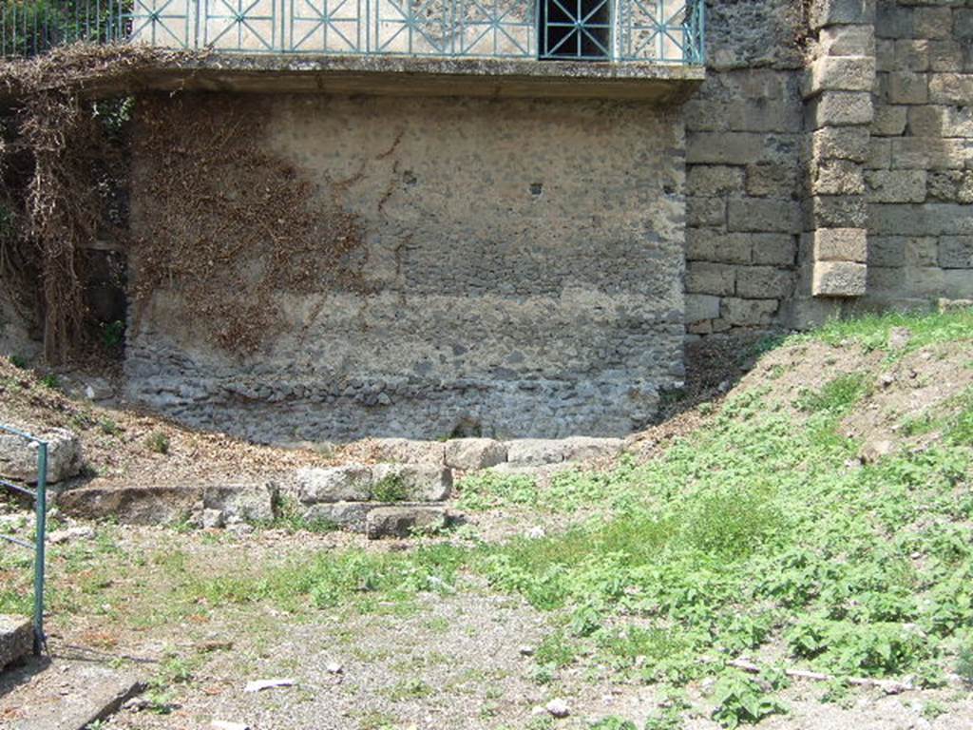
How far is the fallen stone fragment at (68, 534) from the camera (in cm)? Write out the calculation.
Opposite edges: (47, 539), (94, 530)
True span ≈ 32.3 cm
Span in the image = √((94 − 47)² + (539 − 530)²) = 48 px
Focal length ≈ 1230 px
Depth = focal length × true span / span in the image = 1230 × 32.3 / 48 = 827.7 cm
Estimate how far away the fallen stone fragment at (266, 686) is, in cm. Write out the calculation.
Opposite edges: (243, 688), (294, 680)
True span ≈ 22.8 cm
Span in the image = √((294 − 243)² + (688 − 680)²) = 52 px
Depth = focal length × true span / span in the image = 1230 × 22.8 / 52 = 539.3 cm
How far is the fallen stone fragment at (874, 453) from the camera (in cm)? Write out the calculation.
Opposite edges: (858, 455), (894, 446)
True span ≈ 26.6 cm
Span in the image = √((894 − 858)² + (455 − 446)²) = 37 px
Depth = focal length × true span / span in the image = 1230 × 26.6 / 37 = 884.3 cm
